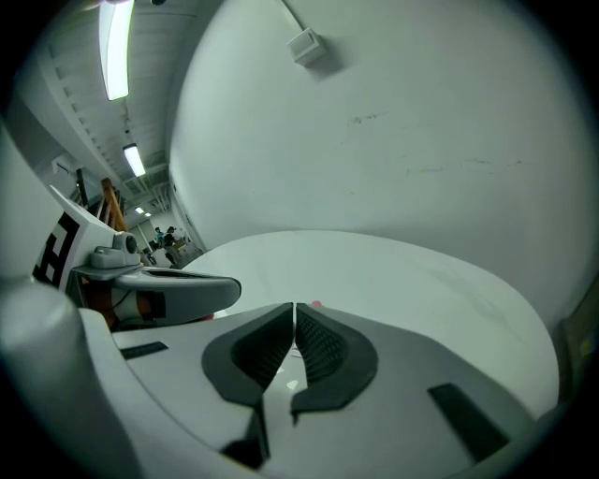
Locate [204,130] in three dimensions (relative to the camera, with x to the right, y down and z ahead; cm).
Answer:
(-66.0, -75.1, 76.1)

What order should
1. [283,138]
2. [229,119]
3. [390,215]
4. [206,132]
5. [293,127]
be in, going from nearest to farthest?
[390,215] → [293,127] → [283,138] → [229,119] → [206,132]

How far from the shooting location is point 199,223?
6.650ft

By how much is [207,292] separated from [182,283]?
0.021 metres

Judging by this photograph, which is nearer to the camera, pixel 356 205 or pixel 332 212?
pixel 356 205

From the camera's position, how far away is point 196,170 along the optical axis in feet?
3.850

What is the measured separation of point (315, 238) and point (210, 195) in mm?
1179

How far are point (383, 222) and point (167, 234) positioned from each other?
5116mm

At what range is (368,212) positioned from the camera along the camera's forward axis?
39.4 cm

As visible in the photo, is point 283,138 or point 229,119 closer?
point 283,138

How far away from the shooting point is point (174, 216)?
3.661 m

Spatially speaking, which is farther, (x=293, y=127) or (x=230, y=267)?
(x=230, y=267)

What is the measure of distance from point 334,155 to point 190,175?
5.770ft

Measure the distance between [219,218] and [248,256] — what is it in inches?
37.33

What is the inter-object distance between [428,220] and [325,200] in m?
0.314

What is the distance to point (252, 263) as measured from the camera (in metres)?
0.472

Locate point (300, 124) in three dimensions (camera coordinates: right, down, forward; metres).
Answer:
(0.011, -0.357, 0.387)

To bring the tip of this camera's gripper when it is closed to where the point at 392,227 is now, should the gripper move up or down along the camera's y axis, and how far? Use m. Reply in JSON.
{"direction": "up", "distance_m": 0.076}

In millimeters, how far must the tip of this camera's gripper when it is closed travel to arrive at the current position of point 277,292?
218

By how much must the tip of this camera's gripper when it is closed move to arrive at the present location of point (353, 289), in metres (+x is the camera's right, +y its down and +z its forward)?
(0.114, 0.050, 0.145)

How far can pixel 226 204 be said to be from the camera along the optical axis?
1.015 m

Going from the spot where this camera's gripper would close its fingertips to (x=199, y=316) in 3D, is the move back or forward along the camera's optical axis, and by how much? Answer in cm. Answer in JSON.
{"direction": "back", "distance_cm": 1.9}

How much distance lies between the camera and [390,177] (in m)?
0.310

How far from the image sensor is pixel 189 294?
8.4 cm

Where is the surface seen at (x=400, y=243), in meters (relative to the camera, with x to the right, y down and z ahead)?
(0.263, 0.020, 0.316)

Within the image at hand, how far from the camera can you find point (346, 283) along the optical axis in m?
0.272

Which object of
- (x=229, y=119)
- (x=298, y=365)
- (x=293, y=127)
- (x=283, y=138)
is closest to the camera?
(x=298, y=365)
